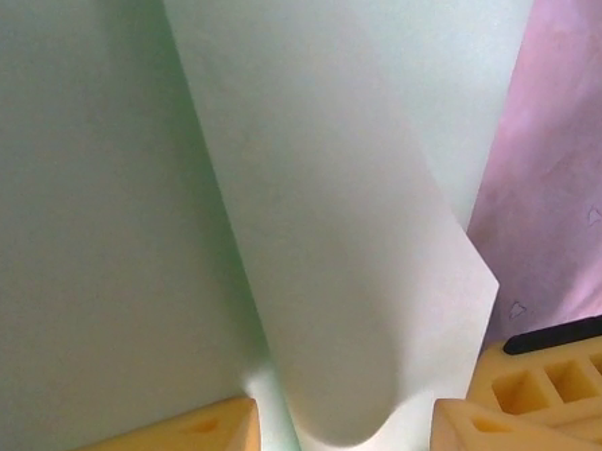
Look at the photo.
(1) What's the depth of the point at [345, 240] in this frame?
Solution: The point at [345, 240] has a depth from the camera of 8.2 centimeters.
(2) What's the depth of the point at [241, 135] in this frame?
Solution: The point at [241, 135] has a depth from the camera of 7.2 centimeters.
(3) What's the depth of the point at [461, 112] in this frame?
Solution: The point at [461, 112] has a depth from the camera of 10.7 centimeters.
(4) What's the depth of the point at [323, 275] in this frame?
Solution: The point at [323, 275] has a depth from the camera of 8.4 centimeters.
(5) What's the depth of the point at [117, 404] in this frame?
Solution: The point at [117, 404] has a depth from the camera of 7.5 centimeters.
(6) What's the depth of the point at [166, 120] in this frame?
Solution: The point at [166, 120] has a depth from the camera of 6.6 centimeters.
